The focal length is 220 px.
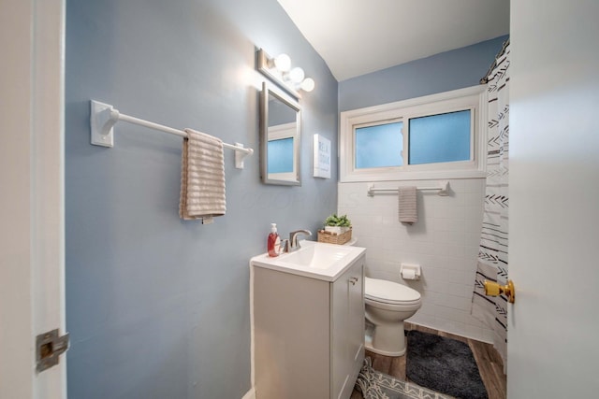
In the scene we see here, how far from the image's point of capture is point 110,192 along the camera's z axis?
0.68m

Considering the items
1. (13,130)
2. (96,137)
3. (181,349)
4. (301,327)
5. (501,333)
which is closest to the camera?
(13,130)

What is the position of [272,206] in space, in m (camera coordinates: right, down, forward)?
(-0.17, 0.05, 1.40)

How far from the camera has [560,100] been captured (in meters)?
0.42

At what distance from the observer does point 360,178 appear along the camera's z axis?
2295mm

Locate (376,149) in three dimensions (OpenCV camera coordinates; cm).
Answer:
(83, -54, 235)

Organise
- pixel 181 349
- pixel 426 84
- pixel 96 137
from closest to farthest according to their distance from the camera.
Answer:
1. pixel 96 137
2. pixel 181 349
3. pixel 426 84

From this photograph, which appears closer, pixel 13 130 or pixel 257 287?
pixel 13 130

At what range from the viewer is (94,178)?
0.65 m

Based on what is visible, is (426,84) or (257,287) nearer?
(257,287)

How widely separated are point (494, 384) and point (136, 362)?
6.54 feet

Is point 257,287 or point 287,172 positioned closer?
point 257,287

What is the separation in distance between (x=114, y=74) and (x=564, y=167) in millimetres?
1169

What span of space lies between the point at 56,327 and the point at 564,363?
2.95 ft

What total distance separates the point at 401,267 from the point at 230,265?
1.65 meters

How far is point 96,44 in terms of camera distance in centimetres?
65

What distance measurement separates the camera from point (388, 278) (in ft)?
7.06

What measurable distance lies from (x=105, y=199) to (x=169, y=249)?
280 millimetres

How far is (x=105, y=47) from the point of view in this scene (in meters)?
0.67

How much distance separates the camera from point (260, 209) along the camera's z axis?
4.25 ft

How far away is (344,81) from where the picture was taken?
2381 millimetres

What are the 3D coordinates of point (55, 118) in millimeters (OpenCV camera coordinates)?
(-416, -139, 372)

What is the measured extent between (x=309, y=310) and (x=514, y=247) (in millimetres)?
810
